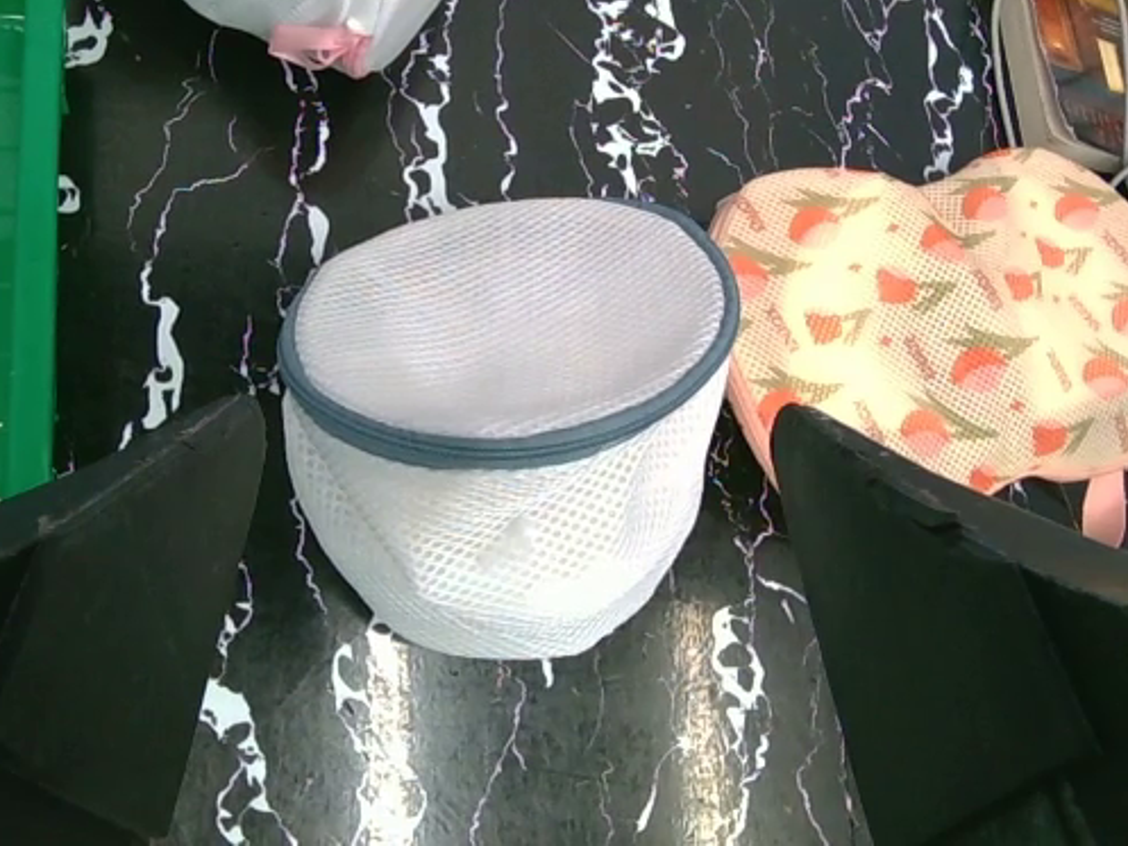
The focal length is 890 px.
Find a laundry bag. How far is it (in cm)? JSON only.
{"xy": [509, 416], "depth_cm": 26.1}
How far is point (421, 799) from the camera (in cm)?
33.0
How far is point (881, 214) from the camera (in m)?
0.43
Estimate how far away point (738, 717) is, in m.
0.38
